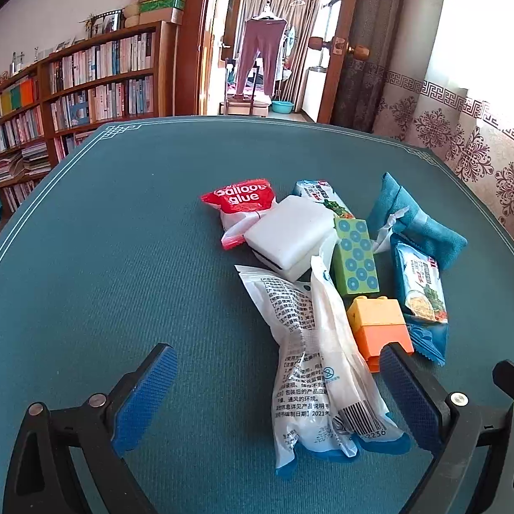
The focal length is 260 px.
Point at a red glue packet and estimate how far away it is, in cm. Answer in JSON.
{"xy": [241, 203], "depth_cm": 21.0}
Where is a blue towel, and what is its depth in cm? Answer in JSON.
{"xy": [427, 235], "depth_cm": 21.7}
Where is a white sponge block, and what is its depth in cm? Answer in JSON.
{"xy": [293, 229], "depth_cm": 17.4}
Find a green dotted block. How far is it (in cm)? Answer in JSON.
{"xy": [353, 261], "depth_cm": 18.5}
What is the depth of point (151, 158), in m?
0.296
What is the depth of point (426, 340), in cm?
16.0
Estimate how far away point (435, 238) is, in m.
0.213
